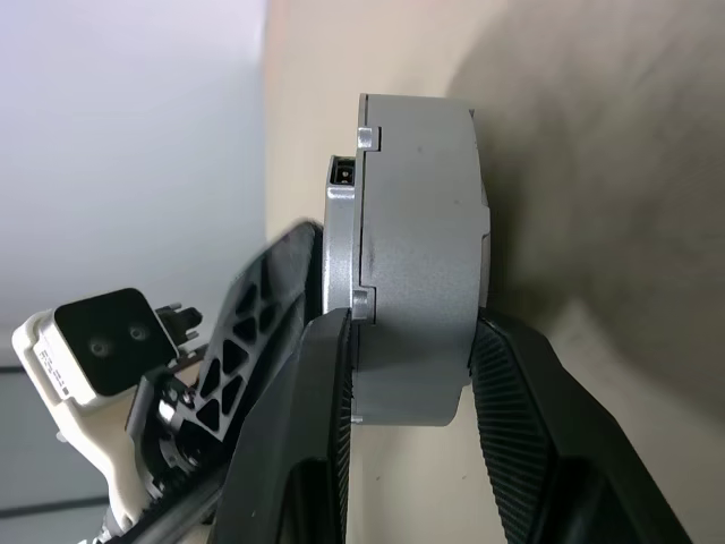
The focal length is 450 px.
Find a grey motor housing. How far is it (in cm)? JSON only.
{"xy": [406, 210], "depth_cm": 9.1}
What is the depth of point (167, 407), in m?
0.14
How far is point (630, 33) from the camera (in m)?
0.09
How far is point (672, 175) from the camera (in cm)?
8.1
